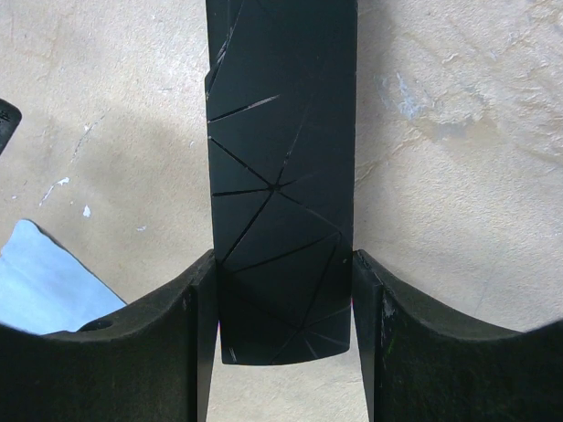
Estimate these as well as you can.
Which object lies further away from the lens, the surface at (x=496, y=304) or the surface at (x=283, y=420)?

the surface at (x=283, y=420)

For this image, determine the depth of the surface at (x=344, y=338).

14.2 centimeters

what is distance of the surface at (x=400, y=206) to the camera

16.4 centimeters

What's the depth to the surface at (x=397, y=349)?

8.1 centimeters

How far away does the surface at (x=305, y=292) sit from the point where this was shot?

13.6 centimeters

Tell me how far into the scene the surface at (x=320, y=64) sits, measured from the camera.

12.1 centimeters

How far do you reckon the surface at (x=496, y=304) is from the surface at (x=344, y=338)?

7.8 centimeters

